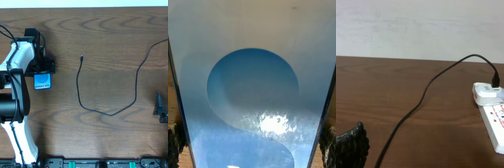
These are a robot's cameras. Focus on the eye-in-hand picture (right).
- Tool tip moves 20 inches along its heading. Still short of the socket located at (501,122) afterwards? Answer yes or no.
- no
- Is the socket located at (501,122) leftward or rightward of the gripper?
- right
